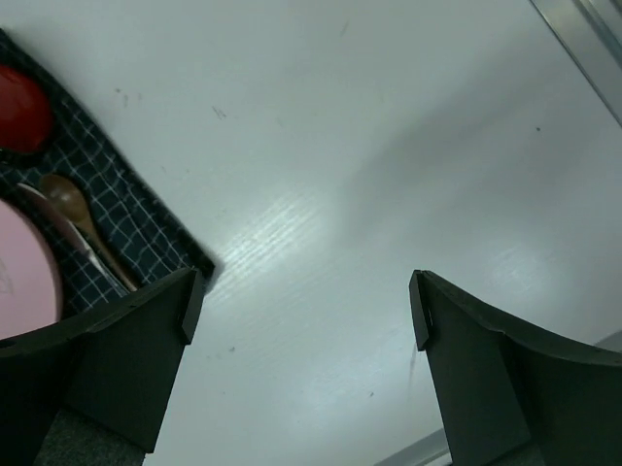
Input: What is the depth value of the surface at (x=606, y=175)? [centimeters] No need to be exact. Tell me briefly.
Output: The camera is 28 centimeters from the surface at (x=606, y=175).
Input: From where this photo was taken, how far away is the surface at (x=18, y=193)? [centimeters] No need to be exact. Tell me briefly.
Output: It's 35 centimeters away.
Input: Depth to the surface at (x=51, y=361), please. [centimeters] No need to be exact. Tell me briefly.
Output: Somewhere near 7 centimeters.
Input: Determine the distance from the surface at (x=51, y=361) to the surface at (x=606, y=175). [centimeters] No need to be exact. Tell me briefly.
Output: Roughly 34 centimeters in a straight line.
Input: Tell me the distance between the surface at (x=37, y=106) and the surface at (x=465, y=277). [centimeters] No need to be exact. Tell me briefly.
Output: I'd say 39 centimeters.
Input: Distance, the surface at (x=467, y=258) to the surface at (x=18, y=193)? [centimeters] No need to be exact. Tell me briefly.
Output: ~41 centimeters
